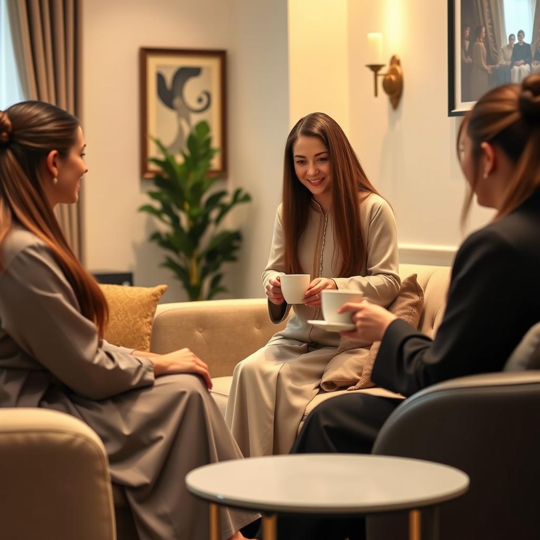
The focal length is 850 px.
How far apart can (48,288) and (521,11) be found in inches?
92.1

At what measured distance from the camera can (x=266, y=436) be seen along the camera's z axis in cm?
291

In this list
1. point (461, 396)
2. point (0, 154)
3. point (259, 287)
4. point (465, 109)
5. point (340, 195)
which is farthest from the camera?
point (259, 287)

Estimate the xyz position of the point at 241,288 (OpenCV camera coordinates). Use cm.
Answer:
(-21, 14, 623)

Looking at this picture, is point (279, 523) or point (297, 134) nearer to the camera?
point (279, 523)

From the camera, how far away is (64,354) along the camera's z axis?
83.0 inches

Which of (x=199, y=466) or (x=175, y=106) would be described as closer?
(x=199, y=466)

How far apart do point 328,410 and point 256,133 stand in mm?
3377

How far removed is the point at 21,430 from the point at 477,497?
0.94m

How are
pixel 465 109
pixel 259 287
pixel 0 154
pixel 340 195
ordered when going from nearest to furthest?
pixel 0 154
pixel 340 195
pixel 465 109
pixel 259 287

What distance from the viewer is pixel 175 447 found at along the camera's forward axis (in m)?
2.29

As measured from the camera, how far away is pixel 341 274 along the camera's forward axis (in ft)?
10.3

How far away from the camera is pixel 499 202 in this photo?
1884mm

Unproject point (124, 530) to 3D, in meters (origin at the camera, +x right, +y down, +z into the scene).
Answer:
(-0.38, 0.69, 2.26)

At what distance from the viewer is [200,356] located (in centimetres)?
373

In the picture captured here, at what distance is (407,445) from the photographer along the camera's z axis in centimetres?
174

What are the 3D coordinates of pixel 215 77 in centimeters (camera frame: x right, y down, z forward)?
(-40, -140, 623)

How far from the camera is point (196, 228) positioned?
5969mm

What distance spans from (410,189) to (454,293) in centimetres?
259

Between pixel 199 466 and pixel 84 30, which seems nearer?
pixel 199 466

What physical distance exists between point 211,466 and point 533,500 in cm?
66

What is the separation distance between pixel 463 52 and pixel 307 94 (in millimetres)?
1253

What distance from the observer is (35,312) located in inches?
80.7
